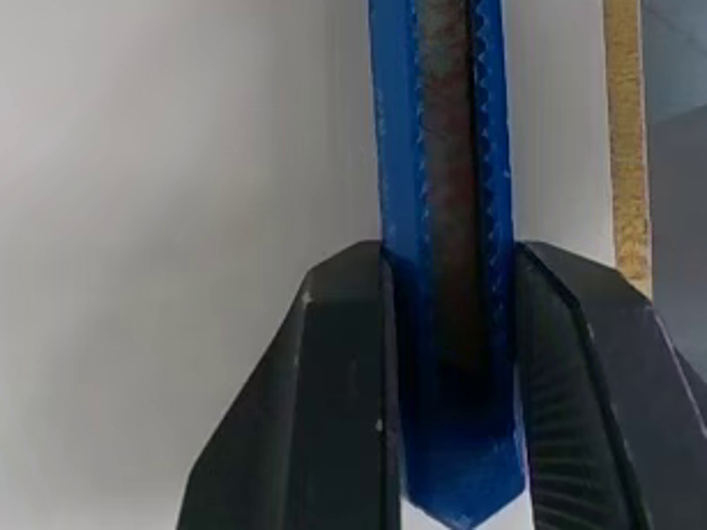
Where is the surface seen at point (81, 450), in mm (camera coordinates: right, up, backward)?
(-28, -19, -98)

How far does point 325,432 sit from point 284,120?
0.045m

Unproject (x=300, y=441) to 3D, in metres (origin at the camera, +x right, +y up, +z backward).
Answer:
(-0.004, -0.013, -0.068)

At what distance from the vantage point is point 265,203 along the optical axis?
0.102 m

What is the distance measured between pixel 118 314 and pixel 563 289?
4.7 centimetres

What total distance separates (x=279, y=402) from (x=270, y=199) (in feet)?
0.115

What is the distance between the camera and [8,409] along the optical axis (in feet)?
0.318

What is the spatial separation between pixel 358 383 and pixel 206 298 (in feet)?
0.108

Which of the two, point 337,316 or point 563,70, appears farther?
point 563,70

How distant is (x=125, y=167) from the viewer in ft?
0.324

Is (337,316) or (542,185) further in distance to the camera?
(542,185)

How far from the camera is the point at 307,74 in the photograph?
0.103m

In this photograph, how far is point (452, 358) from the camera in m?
0.093

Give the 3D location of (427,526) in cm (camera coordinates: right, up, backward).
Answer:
(0.8, -3.0, -10.5)

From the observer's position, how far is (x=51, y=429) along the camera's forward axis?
0.319 feet

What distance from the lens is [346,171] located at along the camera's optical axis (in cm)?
10.3

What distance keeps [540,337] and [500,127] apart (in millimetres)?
23

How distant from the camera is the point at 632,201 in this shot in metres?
0.116

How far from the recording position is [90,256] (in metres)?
0.098

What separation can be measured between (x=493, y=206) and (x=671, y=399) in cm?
3.1
